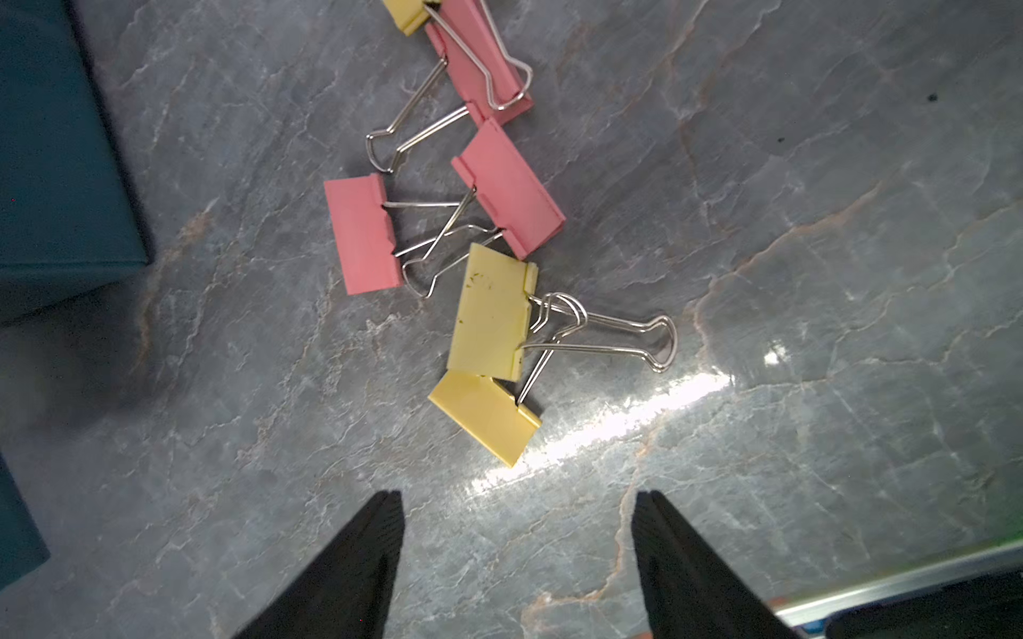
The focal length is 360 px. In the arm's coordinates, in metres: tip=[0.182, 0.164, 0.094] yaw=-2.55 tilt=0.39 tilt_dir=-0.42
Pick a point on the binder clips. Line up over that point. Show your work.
Binder clips: at (489, 313)
Where the gripper would land: (552, 396)
Gap right in the picture ≈ -0.025 m
Gap up in the picture ≈ 0.042 m
Picture right, in the arm's axes = (cos(yaw), sin(yaw)) = (cos(-2.55), sin(-2.55)) = (-0.830, -0.558)
Picture up, in the arm's axes = (-sin(yaw), cos(yaw)) = (0.558, -0.830)
Move = gap right × picture right + gap up × picture up = -0.025 × (-0.830, -0.558) + 0.042 × (0.558, -0.830) = (0.044, -0.021) m
Goal = tip + move = (0.182, 0.164) + (0.044, -0.021) = (0.226, 0.143) m
Distance to move = √(0.044² + (-0.021)²) = 0.049 m
Lined up before moving (within 0.02 m)? 0.049 ≥ 0.02, so no
